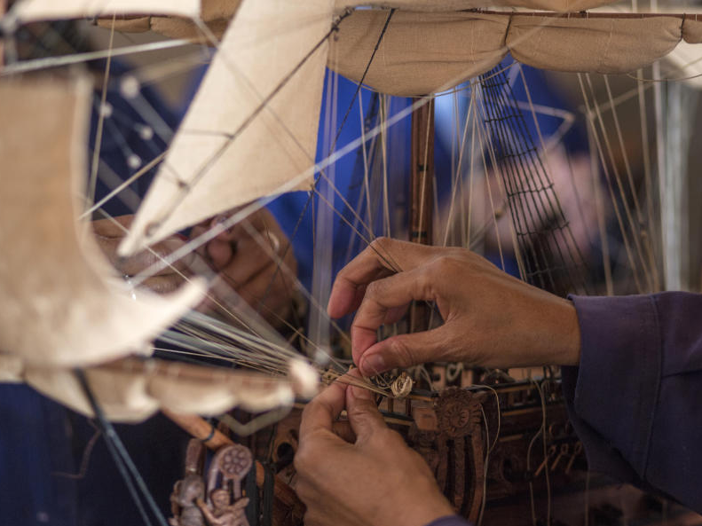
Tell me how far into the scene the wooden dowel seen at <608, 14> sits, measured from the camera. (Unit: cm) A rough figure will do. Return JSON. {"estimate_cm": 64}
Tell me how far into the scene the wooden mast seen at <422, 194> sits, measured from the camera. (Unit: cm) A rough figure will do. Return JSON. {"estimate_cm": 69}
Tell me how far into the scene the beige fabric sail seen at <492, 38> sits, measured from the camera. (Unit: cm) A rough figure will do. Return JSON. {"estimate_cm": 62}
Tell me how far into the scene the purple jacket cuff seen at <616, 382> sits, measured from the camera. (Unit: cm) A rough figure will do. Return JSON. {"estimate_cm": 52}
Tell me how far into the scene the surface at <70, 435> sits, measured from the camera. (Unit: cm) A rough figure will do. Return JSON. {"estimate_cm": 60}
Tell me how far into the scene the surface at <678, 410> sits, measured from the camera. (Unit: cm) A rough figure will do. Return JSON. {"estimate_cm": 51}
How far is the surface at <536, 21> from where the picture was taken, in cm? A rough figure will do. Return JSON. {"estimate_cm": 63}
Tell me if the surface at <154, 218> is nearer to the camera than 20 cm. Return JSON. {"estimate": false}
